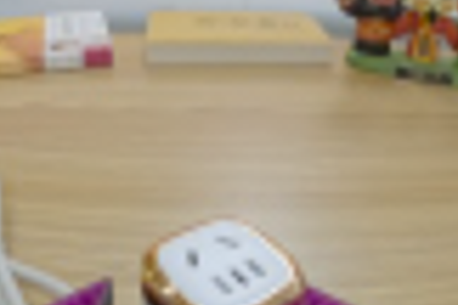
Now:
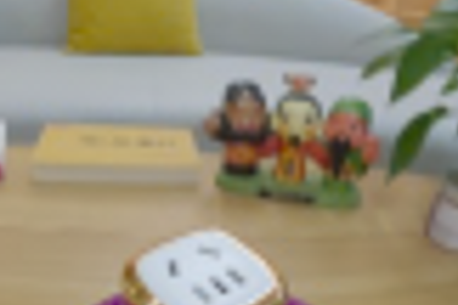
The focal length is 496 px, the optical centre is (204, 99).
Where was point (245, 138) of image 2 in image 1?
[381, 12]
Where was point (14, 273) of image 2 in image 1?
[153, 156]
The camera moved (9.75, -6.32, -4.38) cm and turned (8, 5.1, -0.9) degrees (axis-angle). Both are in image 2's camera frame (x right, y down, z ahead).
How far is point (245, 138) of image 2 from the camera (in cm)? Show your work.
Match in image 1: (381, 12)
Lens distortion: too large to triangulate
Depth: about 57.3 cm
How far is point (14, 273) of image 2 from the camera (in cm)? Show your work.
Match in image 1: (153, 156)
Lens distortion: too large to triangulate
Depth: about 39.8 cm
